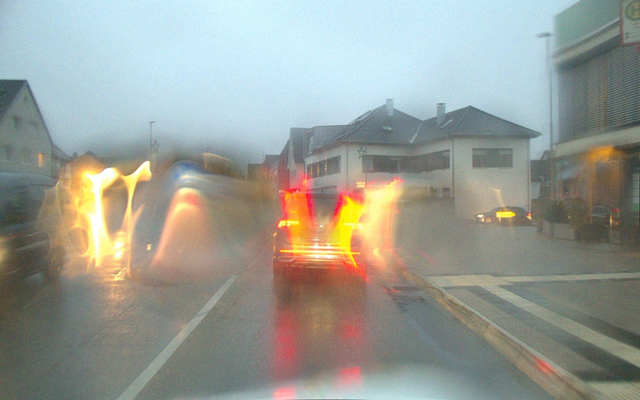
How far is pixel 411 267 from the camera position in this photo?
37.4ft

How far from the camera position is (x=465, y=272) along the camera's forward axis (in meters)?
9.84

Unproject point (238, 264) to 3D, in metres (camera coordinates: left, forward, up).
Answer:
(1.85, 11.56, -1.39)

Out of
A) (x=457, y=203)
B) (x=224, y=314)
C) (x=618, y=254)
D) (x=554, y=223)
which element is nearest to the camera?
(x=224, y=314)

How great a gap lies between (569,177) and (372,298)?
1661 cm

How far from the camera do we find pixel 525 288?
8.34m

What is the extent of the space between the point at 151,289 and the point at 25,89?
5233 centimetres

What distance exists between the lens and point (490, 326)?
614 centimetres

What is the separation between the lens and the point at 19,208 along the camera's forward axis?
824 centimetres

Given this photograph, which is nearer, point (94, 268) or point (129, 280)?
point (129, 280)

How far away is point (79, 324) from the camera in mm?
6392

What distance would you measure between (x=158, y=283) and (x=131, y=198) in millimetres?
18932

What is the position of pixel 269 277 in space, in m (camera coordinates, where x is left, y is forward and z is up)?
(0.99, 9.53, -1.36)

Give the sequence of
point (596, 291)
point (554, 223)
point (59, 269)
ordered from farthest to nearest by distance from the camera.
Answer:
point (554, 223) → point (59, 269) → point (596, 291)

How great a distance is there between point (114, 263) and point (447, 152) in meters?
42.1

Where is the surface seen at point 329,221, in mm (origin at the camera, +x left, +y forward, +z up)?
(-69, 9564, -421)

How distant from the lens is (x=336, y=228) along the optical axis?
9.57m

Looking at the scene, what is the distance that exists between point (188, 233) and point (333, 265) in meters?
3.15

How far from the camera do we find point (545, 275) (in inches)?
375

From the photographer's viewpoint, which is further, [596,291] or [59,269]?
[59,269]

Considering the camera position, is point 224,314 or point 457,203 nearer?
point 224,314

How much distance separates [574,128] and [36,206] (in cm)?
1717

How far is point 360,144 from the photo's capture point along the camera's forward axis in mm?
55024
